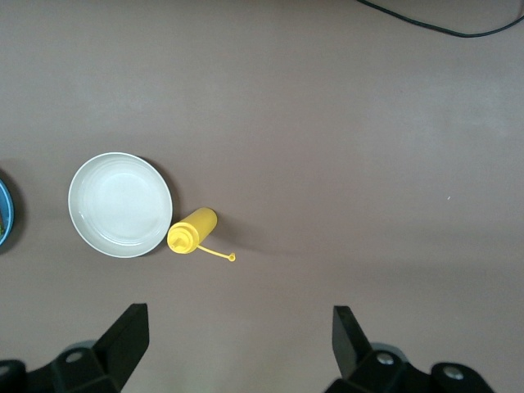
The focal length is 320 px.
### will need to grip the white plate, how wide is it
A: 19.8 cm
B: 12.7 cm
A

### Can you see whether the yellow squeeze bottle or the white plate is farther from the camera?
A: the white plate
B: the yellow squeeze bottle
A

